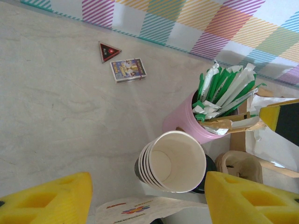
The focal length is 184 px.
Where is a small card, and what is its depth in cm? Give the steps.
Pixel: (127, 70)
Edges: (112, 72), (143, 68)
Size in pixels = sqrt((143 - 112)^2 + (72 - 68)^2) = 31 px
Physical size: about 8.5 cm
Depth = focal length * physical size / size in pixels = 184 * 8.5 / 31 = 50.5 cm
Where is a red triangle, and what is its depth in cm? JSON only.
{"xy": [108, 50], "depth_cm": 50.9}
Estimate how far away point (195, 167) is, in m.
0.29
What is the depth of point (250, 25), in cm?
49.5
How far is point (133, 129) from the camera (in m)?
0.45
